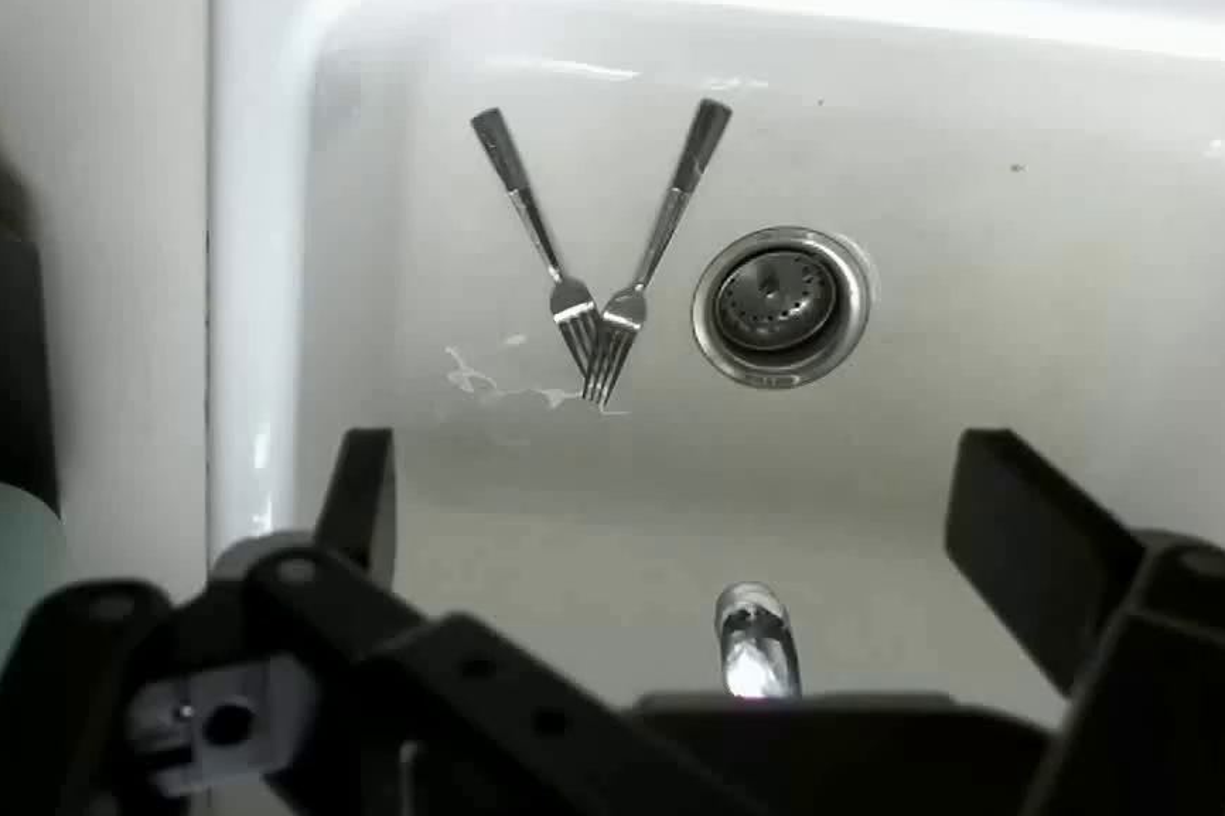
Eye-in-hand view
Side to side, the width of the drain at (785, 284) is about 3.6 inches.
